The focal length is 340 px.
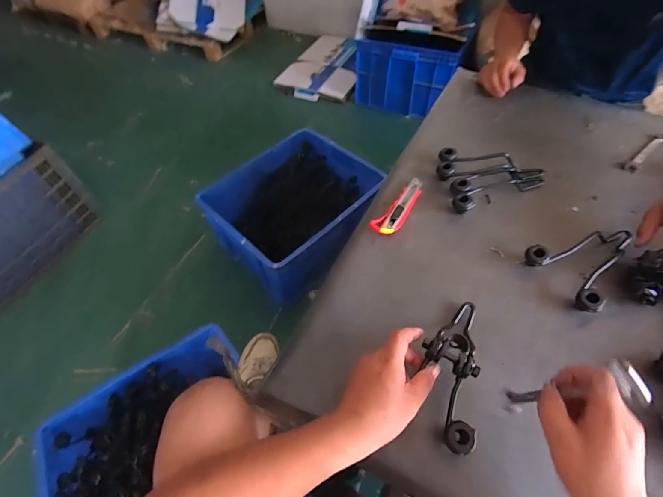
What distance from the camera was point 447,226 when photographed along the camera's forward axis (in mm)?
593

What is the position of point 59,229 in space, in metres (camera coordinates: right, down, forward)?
(-1.097, -0.077, 1.357)

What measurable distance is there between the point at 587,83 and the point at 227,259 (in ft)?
4.431

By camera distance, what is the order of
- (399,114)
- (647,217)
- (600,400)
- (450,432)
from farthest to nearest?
(399,114) > (647,217) > (450,432) > (600,400)

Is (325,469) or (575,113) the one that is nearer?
(325,469)

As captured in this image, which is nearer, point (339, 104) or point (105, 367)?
point (105, 367)

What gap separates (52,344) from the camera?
1383 mm

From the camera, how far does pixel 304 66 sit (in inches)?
86.66

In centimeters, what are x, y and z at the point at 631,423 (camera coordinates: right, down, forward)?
(26.6, 15.5, 29.8)

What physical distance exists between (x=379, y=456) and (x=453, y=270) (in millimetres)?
292

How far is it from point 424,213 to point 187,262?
3.585 feet

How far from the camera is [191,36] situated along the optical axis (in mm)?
2382

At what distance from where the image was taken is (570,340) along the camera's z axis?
1.542 ft

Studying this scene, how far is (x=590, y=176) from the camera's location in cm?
66.2

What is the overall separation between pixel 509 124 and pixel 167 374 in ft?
3.511

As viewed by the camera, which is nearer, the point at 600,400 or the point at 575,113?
the point at 600,400

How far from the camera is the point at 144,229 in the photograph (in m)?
1.728

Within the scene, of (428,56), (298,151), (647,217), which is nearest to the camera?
(647,217)

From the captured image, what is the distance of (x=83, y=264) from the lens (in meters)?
1.484

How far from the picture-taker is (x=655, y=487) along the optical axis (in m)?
0.387

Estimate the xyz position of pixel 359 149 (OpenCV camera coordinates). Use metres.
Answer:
(0.176, -0.612, 2.076)

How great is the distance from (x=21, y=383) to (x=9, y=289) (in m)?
0.376

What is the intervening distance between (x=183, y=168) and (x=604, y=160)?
1877 mm
